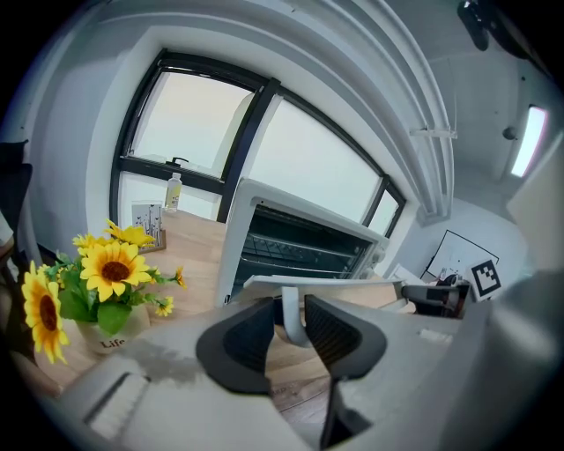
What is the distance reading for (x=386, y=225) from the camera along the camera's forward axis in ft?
6.105

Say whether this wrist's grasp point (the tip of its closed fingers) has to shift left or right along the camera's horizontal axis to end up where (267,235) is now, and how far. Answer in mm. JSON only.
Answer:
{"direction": "left", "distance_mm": 39}

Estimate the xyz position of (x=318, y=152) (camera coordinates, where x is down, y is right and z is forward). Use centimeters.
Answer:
(-66.4, 29.9, 106.3)

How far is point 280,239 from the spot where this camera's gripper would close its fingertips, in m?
0.137

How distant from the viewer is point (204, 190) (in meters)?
0.848

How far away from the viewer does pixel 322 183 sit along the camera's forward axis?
118.9 centimetres

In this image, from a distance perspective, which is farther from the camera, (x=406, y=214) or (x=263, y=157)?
(x=406, y=214)

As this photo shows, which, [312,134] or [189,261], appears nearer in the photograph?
[189,261]

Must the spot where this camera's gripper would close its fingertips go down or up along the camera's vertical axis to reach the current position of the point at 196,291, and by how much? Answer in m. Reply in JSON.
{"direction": "down", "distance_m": 0.095}

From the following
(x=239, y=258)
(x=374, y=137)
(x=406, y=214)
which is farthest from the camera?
(x=406, y=214)

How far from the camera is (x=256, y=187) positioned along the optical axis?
0.544ft

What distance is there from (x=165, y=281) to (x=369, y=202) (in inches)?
75.38

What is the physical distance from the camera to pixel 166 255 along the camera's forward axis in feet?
1.008

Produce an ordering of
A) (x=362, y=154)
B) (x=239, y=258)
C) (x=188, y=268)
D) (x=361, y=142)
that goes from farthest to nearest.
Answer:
(x=362, y=154) > (x=361, y=142) > (x=188, y=268) > (x=239, y=258)

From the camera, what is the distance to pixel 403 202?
5.716ft

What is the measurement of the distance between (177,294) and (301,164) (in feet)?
3.748

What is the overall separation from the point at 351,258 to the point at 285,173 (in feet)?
2.938

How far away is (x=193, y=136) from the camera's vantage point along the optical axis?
0.711 m

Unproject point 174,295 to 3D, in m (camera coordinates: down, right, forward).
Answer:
(0.147, -0.237, 0.219)

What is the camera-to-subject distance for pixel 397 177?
1.292 m

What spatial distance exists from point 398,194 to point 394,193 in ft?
0.508

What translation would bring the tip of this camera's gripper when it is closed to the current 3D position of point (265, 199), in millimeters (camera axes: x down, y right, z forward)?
(-92, -34, 66)

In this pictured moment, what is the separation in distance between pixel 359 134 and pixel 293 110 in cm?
61.8

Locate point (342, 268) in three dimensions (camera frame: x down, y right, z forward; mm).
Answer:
(116, 164, 351)

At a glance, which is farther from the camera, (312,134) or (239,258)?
(312,134)

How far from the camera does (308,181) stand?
113.4 centimetres

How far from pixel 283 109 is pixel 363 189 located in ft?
3.951
